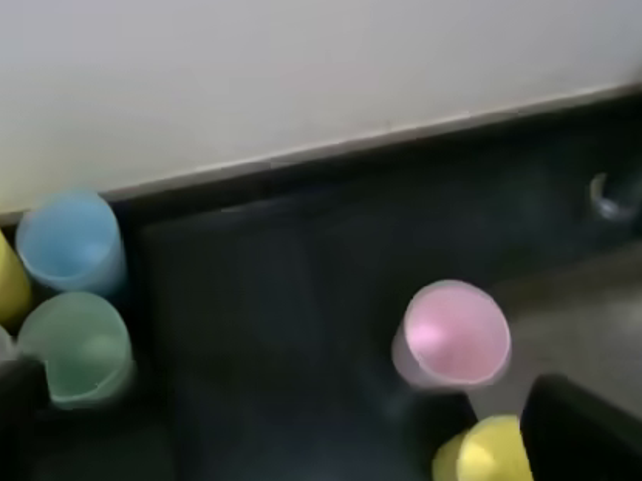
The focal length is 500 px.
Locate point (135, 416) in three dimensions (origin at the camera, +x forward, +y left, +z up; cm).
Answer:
(39.1, 15.1, -14.4)

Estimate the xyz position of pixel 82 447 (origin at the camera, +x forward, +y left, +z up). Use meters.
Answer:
(0.370, 0.186, -0.163)

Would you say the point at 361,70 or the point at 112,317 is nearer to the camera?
the point at 112,317

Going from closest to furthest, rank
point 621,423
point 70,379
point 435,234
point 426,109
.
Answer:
point 621,423, point 70,379, point 426,109, point 435,234

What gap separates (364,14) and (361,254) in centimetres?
22.4

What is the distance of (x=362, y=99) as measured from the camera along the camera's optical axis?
0.43 meters

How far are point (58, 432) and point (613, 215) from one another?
554 mm

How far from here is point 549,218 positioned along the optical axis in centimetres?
55.9

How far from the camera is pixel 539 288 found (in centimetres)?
51.6

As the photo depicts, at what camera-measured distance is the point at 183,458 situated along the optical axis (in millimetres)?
386

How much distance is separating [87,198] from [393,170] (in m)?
0.30

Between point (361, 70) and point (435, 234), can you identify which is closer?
point (361, 70)

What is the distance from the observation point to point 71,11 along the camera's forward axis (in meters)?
0.27

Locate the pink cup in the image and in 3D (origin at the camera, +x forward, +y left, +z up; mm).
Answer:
(454, 333), at (412, -104, -74)

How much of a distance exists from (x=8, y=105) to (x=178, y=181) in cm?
15.4

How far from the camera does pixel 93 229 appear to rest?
376 mm

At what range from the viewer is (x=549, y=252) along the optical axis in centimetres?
53.8

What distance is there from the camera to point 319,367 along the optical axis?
44.0cm
